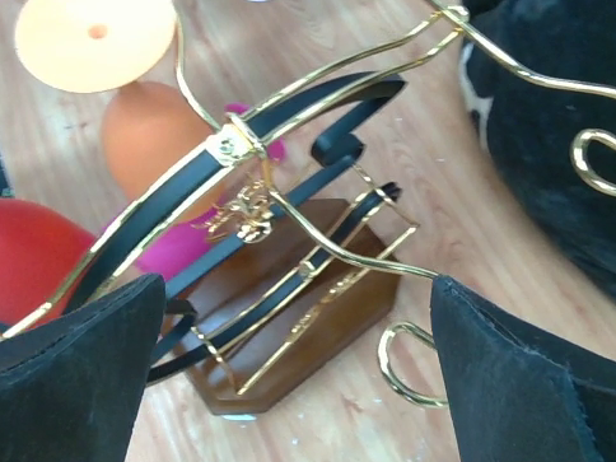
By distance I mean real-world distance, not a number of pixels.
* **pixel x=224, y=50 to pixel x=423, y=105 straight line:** 23.5 cm
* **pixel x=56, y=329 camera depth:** 10.2 cm
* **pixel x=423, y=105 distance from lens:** 54.9 cm
